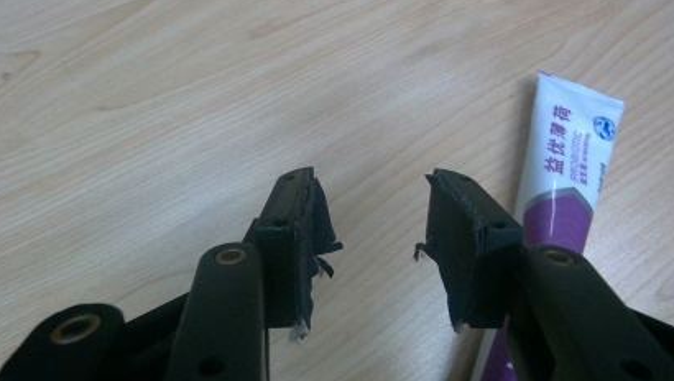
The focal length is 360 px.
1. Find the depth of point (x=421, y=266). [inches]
Approximately 6.7in.
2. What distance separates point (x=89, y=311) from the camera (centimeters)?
Roughly 6.0cm.
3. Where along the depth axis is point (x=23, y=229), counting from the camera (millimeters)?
Roughly 177mm from the viewpoint.
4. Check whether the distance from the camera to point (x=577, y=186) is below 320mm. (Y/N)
Y
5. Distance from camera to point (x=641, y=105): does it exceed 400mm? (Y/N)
N
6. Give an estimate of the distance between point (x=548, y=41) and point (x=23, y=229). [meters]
I'd say 0.292m.
